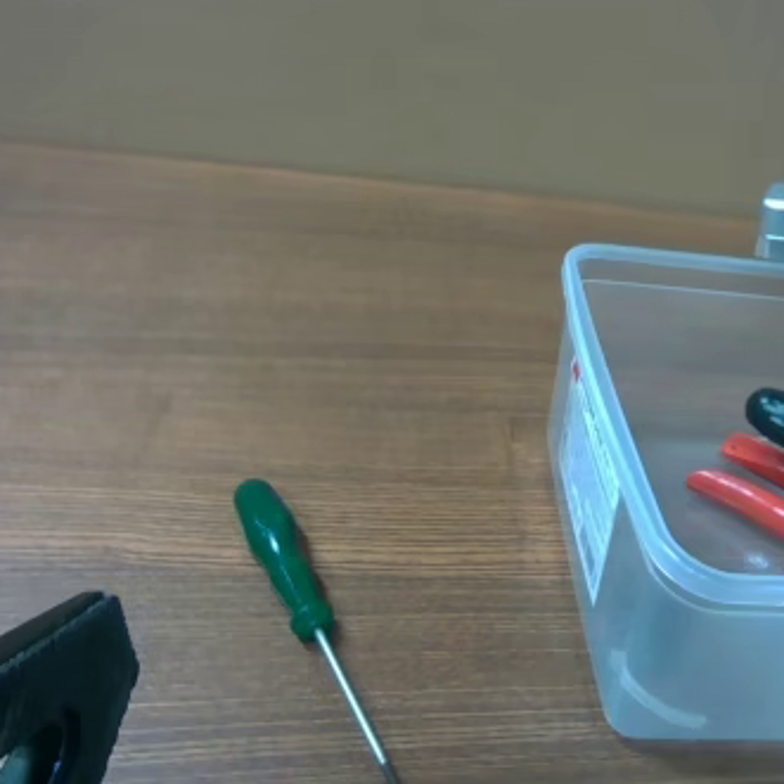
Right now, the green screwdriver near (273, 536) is 21 cm from the gripper tips.
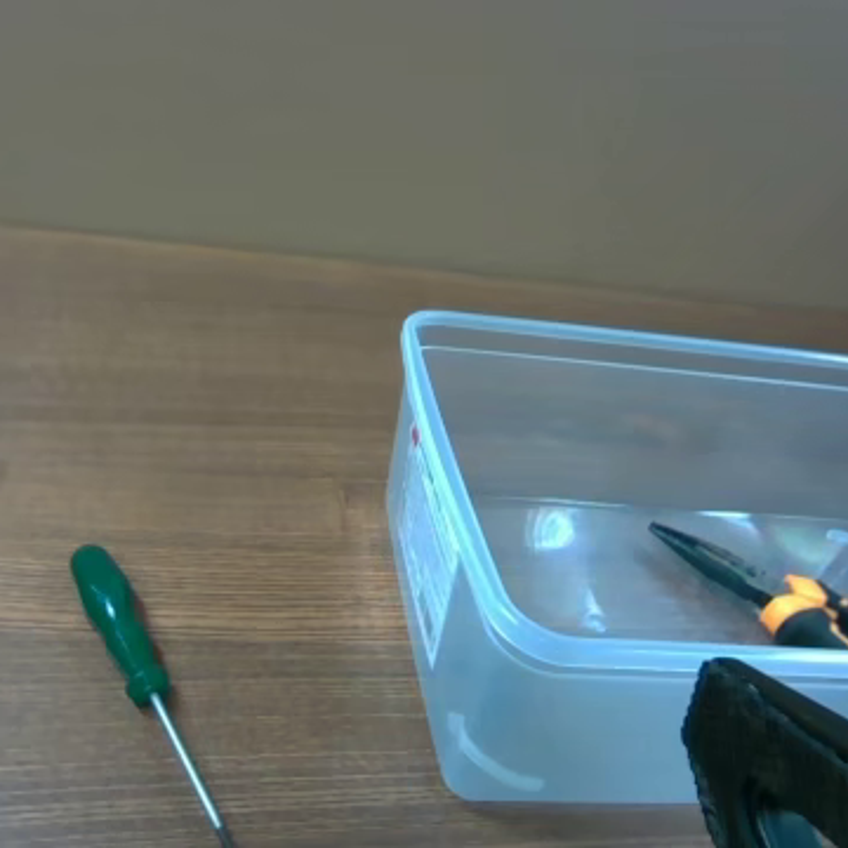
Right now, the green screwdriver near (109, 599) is 21 cm from the gripper tips.
